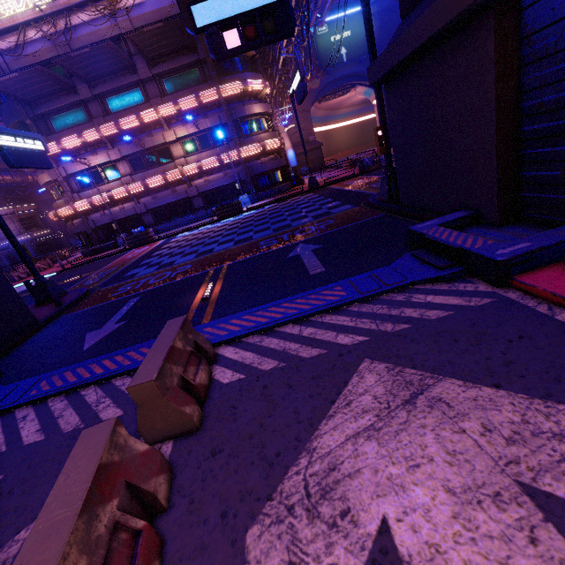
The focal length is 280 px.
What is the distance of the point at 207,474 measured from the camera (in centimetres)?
267

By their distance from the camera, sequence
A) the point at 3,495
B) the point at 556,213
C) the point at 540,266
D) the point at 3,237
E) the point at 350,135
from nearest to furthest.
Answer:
the point at 3,495 → the point at 540,266 → the point at 556,213 → the point at 3,237 → the point at 350,135

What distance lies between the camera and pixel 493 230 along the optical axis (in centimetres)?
521

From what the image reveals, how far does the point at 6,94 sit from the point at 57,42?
5389mm

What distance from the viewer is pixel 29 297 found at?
16.1 m

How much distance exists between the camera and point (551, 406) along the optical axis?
2.31 m

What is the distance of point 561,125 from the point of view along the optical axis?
13.4 ft

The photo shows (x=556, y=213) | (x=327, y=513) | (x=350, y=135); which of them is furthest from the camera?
(x=350, y=135)

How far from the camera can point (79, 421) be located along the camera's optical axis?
13.2 ft

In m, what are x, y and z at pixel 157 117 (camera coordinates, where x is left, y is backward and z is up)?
(10.16, -22.97, 13.39)

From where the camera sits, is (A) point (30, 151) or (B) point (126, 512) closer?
(B) point (126, 512)

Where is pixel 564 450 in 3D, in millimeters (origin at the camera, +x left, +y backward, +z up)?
(-2007, -2010, -1196)

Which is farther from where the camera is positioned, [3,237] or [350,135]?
[350,135]

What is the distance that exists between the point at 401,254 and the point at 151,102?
25.7m

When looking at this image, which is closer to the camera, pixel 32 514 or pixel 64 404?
pixel 32 514

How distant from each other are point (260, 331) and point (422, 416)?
2767 mm

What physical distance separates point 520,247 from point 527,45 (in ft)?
10.1

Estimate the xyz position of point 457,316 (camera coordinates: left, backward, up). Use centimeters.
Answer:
(-227, -366, -44)

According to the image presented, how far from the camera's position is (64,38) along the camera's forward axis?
69.3 ft

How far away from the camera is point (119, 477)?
88.7 inches

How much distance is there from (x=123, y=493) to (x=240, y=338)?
2.72m

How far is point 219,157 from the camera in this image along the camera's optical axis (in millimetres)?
24094

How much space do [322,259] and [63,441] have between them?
19.3 feet
